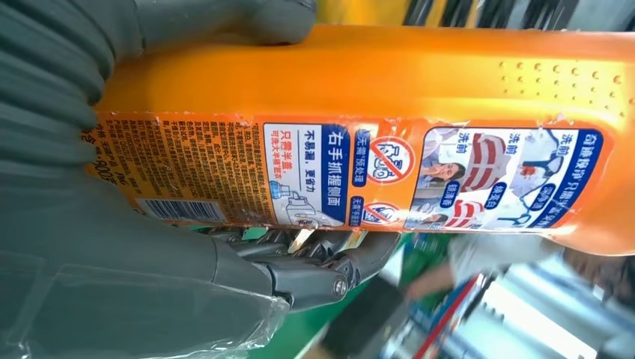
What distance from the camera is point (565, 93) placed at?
9.3cm

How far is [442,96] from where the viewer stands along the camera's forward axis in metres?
0.095

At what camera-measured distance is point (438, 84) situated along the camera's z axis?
0.095 meters

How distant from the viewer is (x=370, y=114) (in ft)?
0.316

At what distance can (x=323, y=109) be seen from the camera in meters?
0.097

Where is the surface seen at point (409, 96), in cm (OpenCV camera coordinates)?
(2.8, -2.6, 9.6)

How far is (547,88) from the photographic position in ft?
0.307

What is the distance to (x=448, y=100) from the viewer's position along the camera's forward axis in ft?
0.311

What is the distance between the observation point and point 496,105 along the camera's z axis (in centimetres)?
9.4

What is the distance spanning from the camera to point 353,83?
9.7cm
